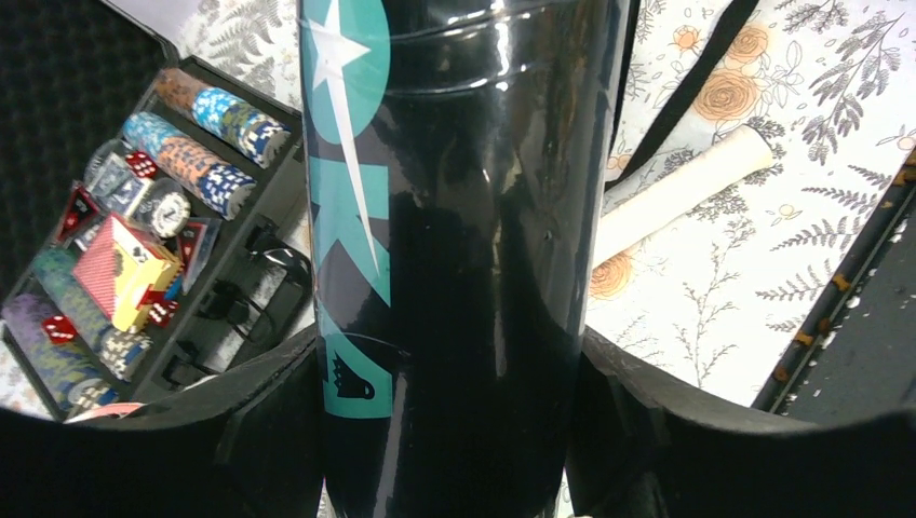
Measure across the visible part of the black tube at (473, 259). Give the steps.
Actual size ≈ 5.3 cm
Endpoints: (313, 259), (589, 259)
Size in the image = 589 - 313 = 276 px
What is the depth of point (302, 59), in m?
0.079
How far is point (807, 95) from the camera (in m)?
0.296
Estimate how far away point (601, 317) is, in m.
0.306
